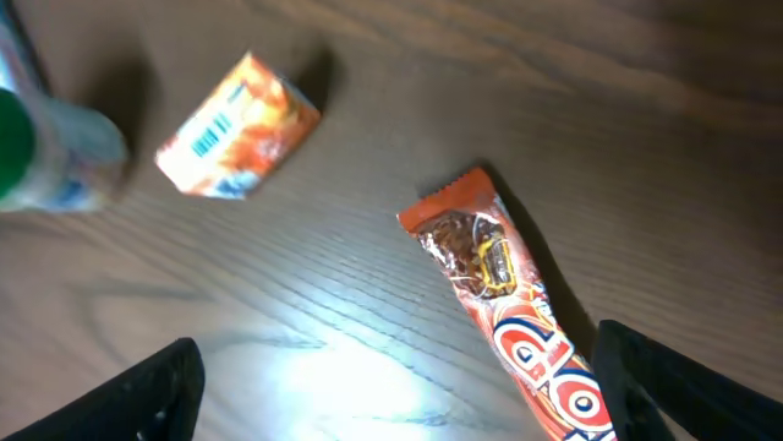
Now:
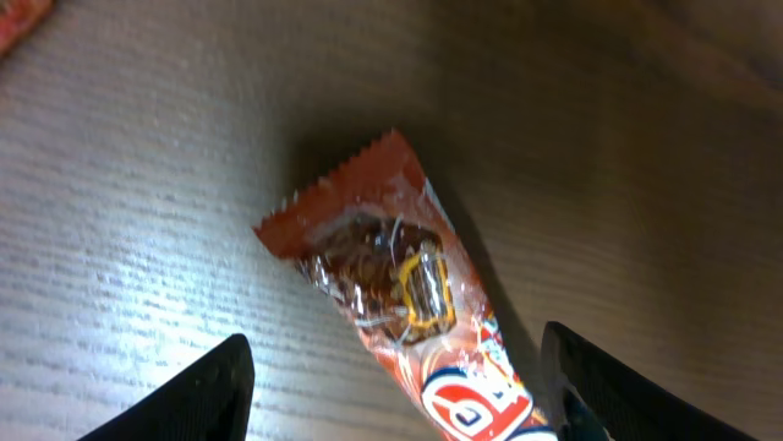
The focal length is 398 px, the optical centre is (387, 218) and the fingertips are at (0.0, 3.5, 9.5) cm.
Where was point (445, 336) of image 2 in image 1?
[510, 296]
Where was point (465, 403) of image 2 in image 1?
[523, 344]
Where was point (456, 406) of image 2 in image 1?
[517, 345]
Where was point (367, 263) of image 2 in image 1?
[458, 240]
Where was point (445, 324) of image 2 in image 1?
[510, 287]
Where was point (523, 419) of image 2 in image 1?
[565, 361]
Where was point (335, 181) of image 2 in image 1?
[442, 195]
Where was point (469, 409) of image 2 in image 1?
[525, 348]
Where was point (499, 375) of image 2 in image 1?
[547, 324]
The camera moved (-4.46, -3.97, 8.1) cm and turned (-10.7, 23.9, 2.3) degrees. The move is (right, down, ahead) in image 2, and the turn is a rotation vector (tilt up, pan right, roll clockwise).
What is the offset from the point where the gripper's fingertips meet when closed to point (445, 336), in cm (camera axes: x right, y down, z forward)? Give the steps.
Same point in image 1: (510, 296)
Lens distortion: small
Corrected for the turn = (510, 296) rotated by (10.7, -23.9, -2.3) degrees = (340, 217)
Disparity in y = 217 − 336 = -119 px
Pixels from centre = 217 − 218 = -1 px
Depth = (focal length × move down − pixels from centre × move ahead) ÷ disparity = (398 × (-3.97) − (-1) × 8.1) ÷ (-119) = (-1580.06 − (-8.1)) ÷ (-119) = -1571.96 ÷ (-119) = 13.2 cm
Right of the camera = (x − centre x) × depth ÷ focal length = (445 − 387) × 13.2 ÷ 398 = 1.9 cm
Down from the camera = (y − centre y) × depth ÷ focal length = (336 − 218) × 13.2 ÷ 398 = 3.9 cm
Offset = (right, down, depth) − fingertips = (1.9, 3.9, 13.2) − (0.0, 3.5, 9.5) = (1.9, 0.4, 3.7) cm
Between the fingers? no
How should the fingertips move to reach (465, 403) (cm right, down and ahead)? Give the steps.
Same point in image 1: (523, 344)
Lens distortion: small
Corrected for the turn = (523, 344) rotated by (10.7, -23.9, -2.3) degrees = (353, 259)
Disparity in y = 259 − 403 = -144 px
Pixels from centre = 259 − 218 = 41 px
Depth = (focal length × move down − pixels from centre × move ahead) ÷ disparity = (398 × (-3.97) − 41 × 8.1) ÷ (-144) = (-1580.06 − 332.1) ÷ (-144) = -1912.16 ÷ (-144) = 13.3 cm
Right of the camera = (x − centre x) × depth ÷ focal length = (465 − 387) × 13.3 ÷ 398 = 2.6 cm
Down from the camera = (y − centre y) × depth ÷ focal length = (403 − 218) × 13.3 ÷ 398 = 6.2 cm
Offset = (right, down, depth) − fingertips = (2.6, 6.2, 13.3) − (0.0, 3.5, 9.5) = (2.6, 2.7, 3.8) cm
Between the fingers? no
